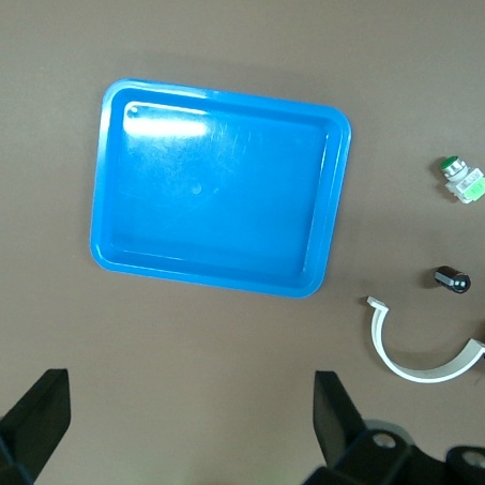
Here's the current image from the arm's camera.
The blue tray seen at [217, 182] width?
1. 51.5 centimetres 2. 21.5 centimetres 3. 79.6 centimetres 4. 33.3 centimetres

4

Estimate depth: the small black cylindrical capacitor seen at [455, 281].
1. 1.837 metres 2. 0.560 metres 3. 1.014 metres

2

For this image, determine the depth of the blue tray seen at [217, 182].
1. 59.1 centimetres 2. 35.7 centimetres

1

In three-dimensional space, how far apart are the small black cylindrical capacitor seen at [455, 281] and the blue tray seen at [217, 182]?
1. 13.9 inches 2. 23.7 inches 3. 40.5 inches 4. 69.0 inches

1

